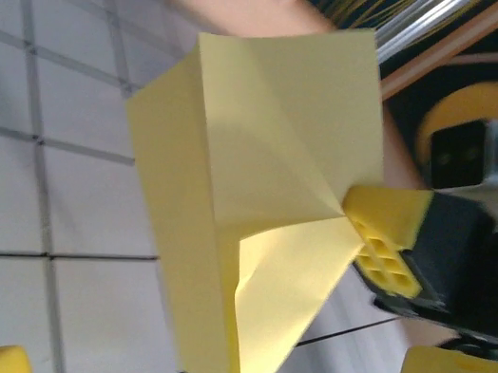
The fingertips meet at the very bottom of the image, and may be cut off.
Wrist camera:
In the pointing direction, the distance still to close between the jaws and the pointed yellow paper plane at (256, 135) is 0.112 m.
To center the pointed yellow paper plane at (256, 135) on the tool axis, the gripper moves 0.020 m to the right and 0.032 m up.
